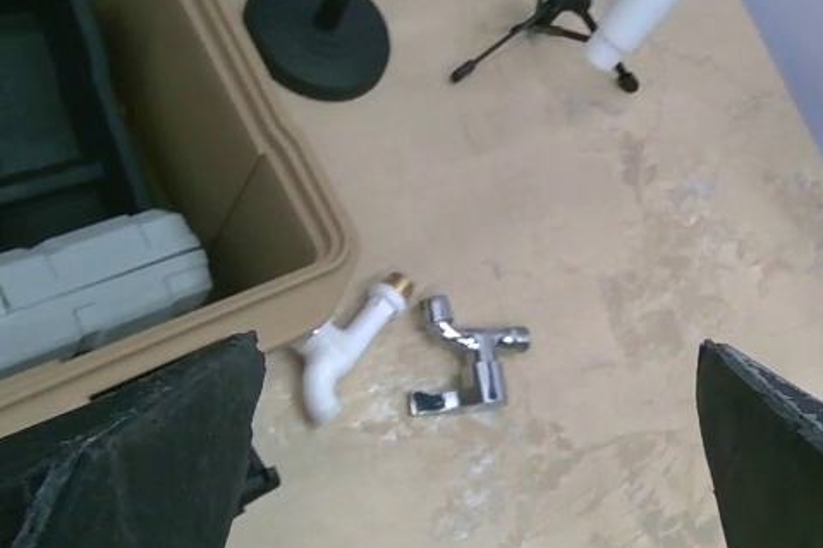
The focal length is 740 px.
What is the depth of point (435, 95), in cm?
59.6
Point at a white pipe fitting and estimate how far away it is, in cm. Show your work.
Pixel: (334, 346)
Edge pixels: (304, 398), (378, 282)
Apparent span = √((378 - 304)² + (398 - 282)²) = 138 px
Actual span ≈ 8.9 cm
Depth = focal length × actual span / apparent span = 740 × 8.9 / 138 = 47.7 cm
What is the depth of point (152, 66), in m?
0.38
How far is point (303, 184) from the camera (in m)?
0.33
